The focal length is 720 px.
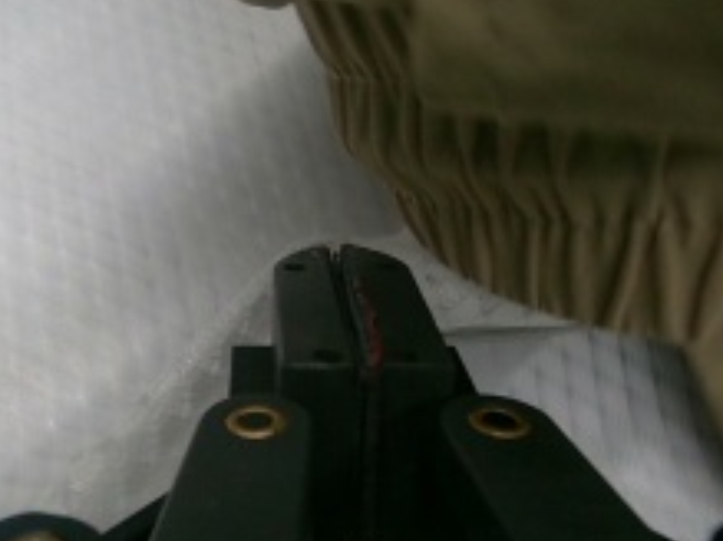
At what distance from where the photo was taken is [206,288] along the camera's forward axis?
5.55 inches

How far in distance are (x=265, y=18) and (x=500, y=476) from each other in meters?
0.140

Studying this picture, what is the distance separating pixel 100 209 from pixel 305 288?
0.214 ft

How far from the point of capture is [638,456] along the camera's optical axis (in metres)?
0.159

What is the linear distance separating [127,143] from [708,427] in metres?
0.144

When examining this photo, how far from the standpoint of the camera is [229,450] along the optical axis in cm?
6.7

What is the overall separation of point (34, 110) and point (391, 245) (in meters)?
0.084

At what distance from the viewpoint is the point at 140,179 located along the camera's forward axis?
14.8 cm

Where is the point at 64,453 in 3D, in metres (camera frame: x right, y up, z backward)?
(-0.052, -0.032, -0.121)

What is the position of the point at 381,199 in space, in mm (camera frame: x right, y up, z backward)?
(4, 16, -162)

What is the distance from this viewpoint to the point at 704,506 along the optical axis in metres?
0.161

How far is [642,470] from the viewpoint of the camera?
15.8 centimetres

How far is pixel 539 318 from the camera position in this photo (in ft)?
0.528

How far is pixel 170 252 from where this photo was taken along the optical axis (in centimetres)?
14.2

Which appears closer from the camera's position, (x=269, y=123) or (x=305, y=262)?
(x=305, y=262)

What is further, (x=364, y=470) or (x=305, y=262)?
(x=305, y=262)

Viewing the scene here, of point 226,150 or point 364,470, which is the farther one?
point 226,150

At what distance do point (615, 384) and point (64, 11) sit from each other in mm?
153

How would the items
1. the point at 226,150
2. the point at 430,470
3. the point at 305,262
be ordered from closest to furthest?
the point at 430,470 < the point at 305,262 < the point at 226,150

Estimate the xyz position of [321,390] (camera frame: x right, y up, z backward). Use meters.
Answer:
(-0.005, -0.014, -0.081)

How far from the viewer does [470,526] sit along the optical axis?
0.068 m

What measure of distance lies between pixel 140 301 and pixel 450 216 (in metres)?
0.062

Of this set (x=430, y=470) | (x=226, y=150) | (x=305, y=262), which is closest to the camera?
(x=430, y=470)
